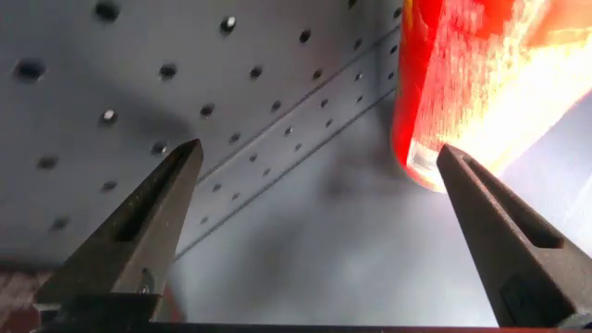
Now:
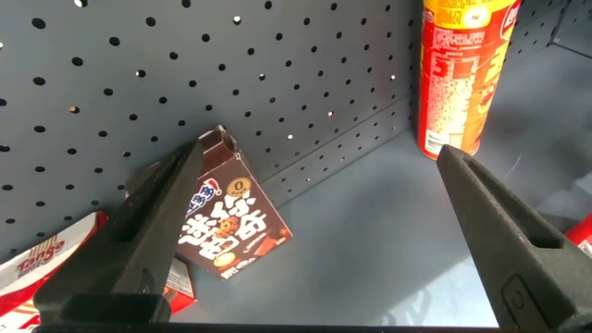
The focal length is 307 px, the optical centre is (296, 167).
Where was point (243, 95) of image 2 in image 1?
out of view
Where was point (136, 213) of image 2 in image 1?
on the gripper
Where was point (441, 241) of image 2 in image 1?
out of view
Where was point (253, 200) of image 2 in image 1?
out of view
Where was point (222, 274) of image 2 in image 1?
out of view
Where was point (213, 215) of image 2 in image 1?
out of view
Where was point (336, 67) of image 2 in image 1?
out of view
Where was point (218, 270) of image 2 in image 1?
out of view
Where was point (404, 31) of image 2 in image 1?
out of view
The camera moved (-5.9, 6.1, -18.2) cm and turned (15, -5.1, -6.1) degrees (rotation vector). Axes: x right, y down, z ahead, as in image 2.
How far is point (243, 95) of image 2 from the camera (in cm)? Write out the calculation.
Same point in image 1: out of view, so can't triangulate
Estimated depth ≈ 26.4 cm
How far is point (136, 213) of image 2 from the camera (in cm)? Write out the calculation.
Same point in image 1: it moves with the camera, so can't triangulate
Estimated depth ≈ 8.7 cm
